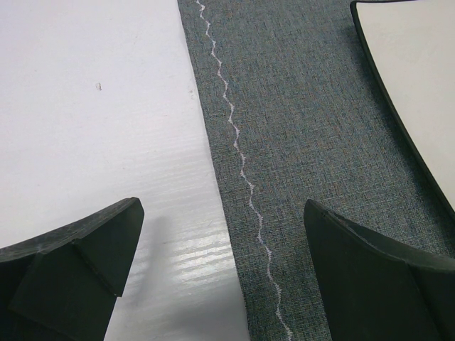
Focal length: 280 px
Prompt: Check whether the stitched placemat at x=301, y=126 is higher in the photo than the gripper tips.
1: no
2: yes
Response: 2

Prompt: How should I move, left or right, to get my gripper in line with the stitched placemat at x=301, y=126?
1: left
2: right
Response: 2

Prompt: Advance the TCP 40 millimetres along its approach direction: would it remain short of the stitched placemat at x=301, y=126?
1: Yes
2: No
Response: 1

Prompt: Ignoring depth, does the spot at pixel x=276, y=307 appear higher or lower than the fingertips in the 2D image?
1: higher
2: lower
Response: 2

